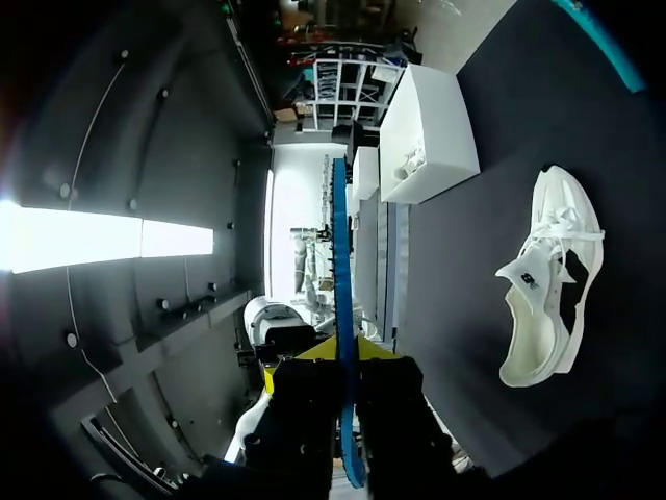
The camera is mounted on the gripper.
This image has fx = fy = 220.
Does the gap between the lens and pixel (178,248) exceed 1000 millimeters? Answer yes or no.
Yes
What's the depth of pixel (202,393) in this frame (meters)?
2.64 meters, roughly.
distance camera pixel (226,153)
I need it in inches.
Estimated at 147 inches.
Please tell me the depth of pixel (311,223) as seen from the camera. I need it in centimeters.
I'd say 459 centimeters.
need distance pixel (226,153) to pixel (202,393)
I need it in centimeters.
Somewhere around 472 centimeters.
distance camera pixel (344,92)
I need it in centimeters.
Approximately 335 centimeters.
